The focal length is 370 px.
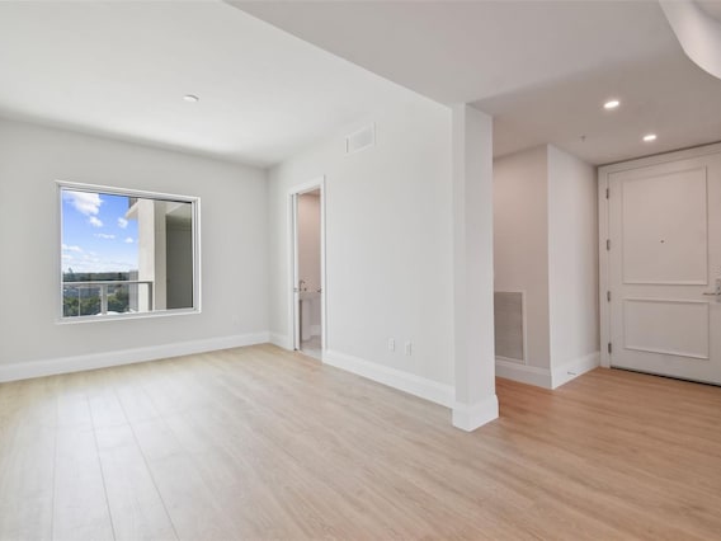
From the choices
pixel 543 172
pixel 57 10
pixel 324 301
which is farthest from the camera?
pixel 324 301

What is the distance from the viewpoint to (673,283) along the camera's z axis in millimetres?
4087

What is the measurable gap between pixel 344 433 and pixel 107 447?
5.43ft

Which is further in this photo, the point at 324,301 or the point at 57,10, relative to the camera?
the point at 324,301

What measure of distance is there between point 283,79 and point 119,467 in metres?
3.10

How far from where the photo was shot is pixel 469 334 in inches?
112

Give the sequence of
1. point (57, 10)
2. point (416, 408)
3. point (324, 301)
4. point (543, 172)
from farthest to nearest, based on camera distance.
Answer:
point (324, 301) → point (543, 172) → point (416, 408) → point (57, 10)

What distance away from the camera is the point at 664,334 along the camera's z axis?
4157 mm

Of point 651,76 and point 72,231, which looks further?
point 72,231

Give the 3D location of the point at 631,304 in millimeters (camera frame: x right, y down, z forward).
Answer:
(3182, 395, 4391)

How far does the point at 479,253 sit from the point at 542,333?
151 cm

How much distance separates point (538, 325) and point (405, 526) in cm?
272

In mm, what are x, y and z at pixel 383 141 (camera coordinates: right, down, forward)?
(239, -1336, 3821)

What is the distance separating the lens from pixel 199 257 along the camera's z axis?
5.34 metres

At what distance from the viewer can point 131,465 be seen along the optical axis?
2292mm

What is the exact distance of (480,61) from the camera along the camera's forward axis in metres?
2.26

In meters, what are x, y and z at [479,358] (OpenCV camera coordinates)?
(0.92, 0.69, 2.90)

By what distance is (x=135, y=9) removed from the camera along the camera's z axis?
2263 millimetres

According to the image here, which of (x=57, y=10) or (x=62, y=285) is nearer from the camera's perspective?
(x=57, y=10)

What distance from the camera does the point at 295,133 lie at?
4423 mm

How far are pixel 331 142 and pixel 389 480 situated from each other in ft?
12.2

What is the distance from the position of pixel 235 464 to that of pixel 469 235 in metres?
2.27

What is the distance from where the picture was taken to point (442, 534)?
5.59ft
